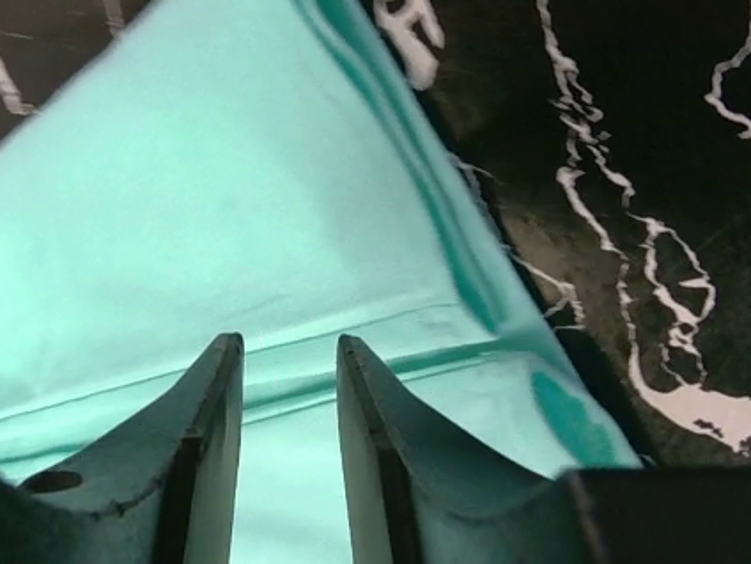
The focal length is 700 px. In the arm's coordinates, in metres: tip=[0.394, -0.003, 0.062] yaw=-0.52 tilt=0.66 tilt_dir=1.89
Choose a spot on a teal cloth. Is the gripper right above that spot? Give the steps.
Teal cloth: pixel (243, 172)
Where the gripper would land: (380, 262)
Error right in the picture ≈ -0.043 m
Error up in the picture ≈ 0.018 m
Picture right, in the arm's axes = (cos(yaw), sin(yaw)) = (cos(-0.52), sin(-0.52)) = (0.868, -0.497)
Picture up, in the arm's axes = (-sin(yaw), cos(yaw)) = (0.497, 0.868)
Move = error right × picture right + error up × picture up = -0.043 × (0.868, -0.497) + 0.018 × (0.497, 0.868) = (-0.028, 0.037) m
Goal = tip + move = (0.394, -0.003) + (-0.028, 0.037) = (0.366, 0.034) m
Distance to move = √((-0.028)² + 0.037²) = 0.046 m
Lined up (within 0.02 m)? 0.046 ≥ 0.02, so no
